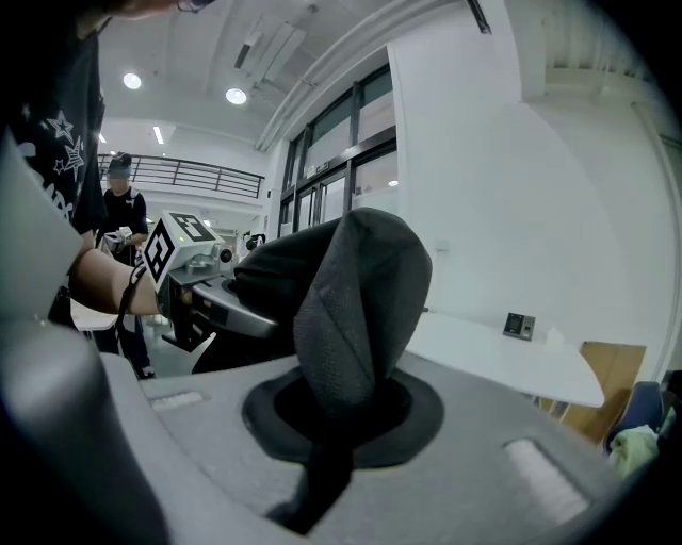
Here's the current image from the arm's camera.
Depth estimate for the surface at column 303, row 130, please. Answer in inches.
around 133.3 in

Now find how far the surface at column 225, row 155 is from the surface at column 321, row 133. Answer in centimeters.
around 301.0 cm

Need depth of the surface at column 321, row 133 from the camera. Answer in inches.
around 115.1 in

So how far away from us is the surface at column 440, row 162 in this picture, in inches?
around 40.0 in

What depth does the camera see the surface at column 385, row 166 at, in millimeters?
around 1793 mm

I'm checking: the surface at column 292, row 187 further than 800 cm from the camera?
nope

